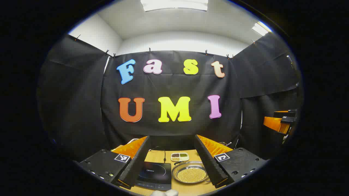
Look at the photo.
The distance separating the surface at (157, 138) and the surface at (209, 44) is roughly 168.4 cm.
The camera's distance to the small divided dish near (180, 156) comes out to 59.2 cm.
Comparing the surface at (209, 44) and the surface at (225, 82), the smaller distance from the camera belongs to the surface at (225, 82).
The camera is separated from the surface at (157, 138) by 79.1 cm.
Measured in 3D, the distance from the surface at (154, 124) to the surface at (178, 160) is 46.5 cm.
In the real scene, the surface at (225, 82) and the small divided dish near (180, 156) are separated by 99.9 cm, point to point.
